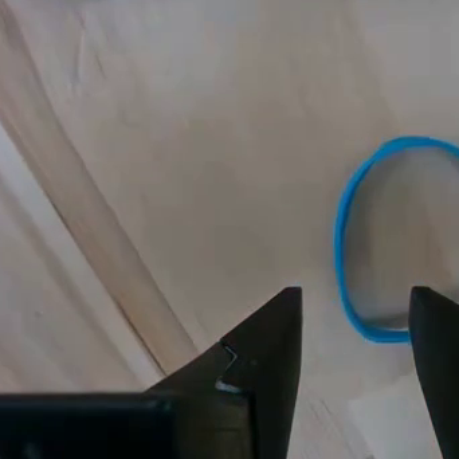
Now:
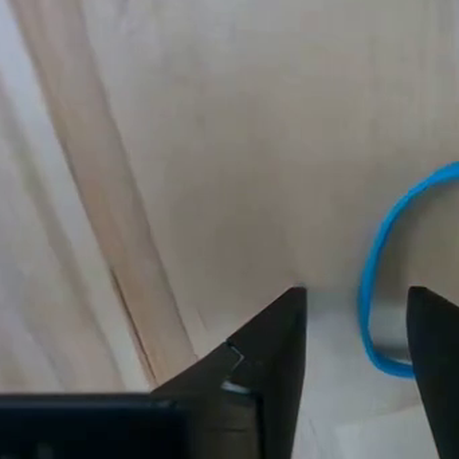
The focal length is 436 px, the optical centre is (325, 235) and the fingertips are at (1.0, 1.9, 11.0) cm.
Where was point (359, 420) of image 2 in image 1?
[362, 394]
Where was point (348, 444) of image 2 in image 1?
[359, 417]
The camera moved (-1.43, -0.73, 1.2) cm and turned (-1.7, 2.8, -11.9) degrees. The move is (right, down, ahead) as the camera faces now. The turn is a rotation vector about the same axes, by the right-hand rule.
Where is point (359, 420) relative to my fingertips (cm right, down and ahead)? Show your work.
Match in image 1: (362, 394)
Lens distortion: small
Without the rotation = (362, 394) rotated by (1.7, -2.8, 11.9) degrees = (309, 381)
Parallax in x = 309 - 359 = -50 px
Pixels from centre = 309 - 325 = -16 px
Depth = (focal length · move right - pixels from centre · move ahead) / parallax = (436 · (-1.43) - (-16) · 1.2) / (-50) = (-623.48 - (-19.2)) / (-50) = -604.28 / (-50) = 12.1 cm
Right of the camera = (x - centre x) · depth / focal length = (359 - 325) · 12.1 / 436 = 0.9 cm
Down from the camera = (y - centre y) · depth / focal length = (420 - 235) · 12.1 / 436 = 5.1 cm
From the fingertips = (right, down, depth) - fingertips = (0.9, 5.1, 12.1) - (1.0, 1.9, 11.0) = (-0.1, 3.2, 1.1) cm
Is that point where the fingertips would close? no
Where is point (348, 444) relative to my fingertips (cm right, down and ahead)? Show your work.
Match in image 1: (359, 417)
Lens distortion: small
Without the rotation = (359, 417) rotated by (1.7, -2.8, 11.9) degrees = (301, 403)
Parallax in x = 301 - 348 = -47 px
Pixels from centre = 301 - 325 = -24 px
Depth = (focal length · move right - pixels from centre · move ahead) / parallax = (436 · (-1.43) - (-24) · 1.2) / (-47) = (-623.48 - (-28.8)) / (-47) = -594.68 / (-47) = 12.7 cm
Right of the camera = (x - centre x) · depth / focal length = (348 - 325) · 12.7 / 436 = 0.7 cm
Down from the camera = (y - centre y) · depth / focal length = (444 - 235) · 12.7 / 436 = 6.1 cm
From the fingertips = (right, down, depth) - fingertips = (0.7, 6.1, 12.7) - (1.0, 1.9, 11.0) = (-0.3, 4.2, 1.7) cm
Is that point where the fingertips would close? no
